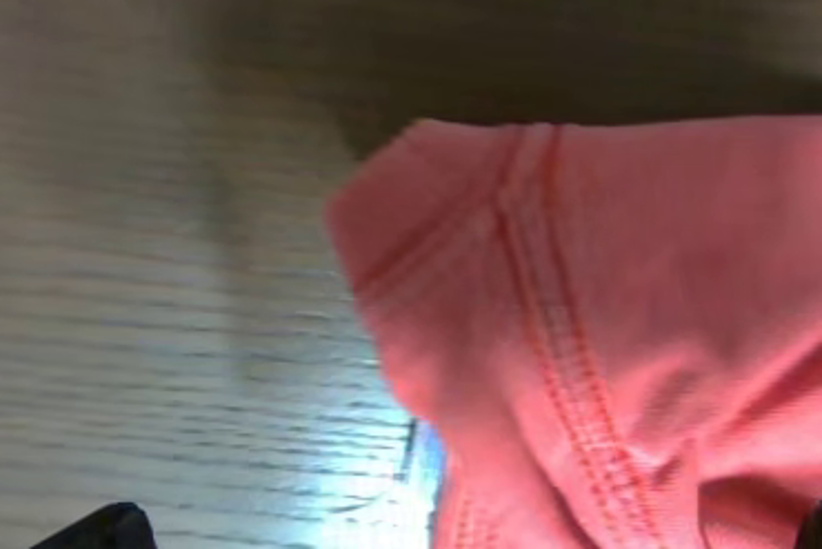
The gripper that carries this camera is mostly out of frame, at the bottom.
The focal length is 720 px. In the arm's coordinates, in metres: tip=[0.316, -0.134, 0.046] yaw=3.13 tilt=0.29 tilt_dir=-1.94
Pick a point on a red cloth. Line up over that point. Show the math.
Red cloth: pixel (723, 318)
Where the gripper would land: (449, 415)
Error right in the image ~ 0.054 m
Error up in the image ~ 0.019 m
Image right, in the arm's axes = (cos(yaw), sin(yaw)) = (cos(3.13), sin(3.13)) = (-1.000, 0.012)
Image up, in the arm's axes = (-sin(yaw), cos(yaw)) = (-0.012, -1.000)
Move = error right * image right + error up * image up = 0.054 * (-1.000, 0.012) + 0.019 * (-0.012, -1.000) = (-0.054, -0.018) m
New position = tip + move = (0.316, -0.134) + (-0.054, -0.018) = (0.262, -0.152) m
Distance to move = sqrt((-0.054)**2 + (-0.018)**2) = 0.057 m
Lined up to begin with (within 0.02 m)? 0.057 >= 0.02, so no
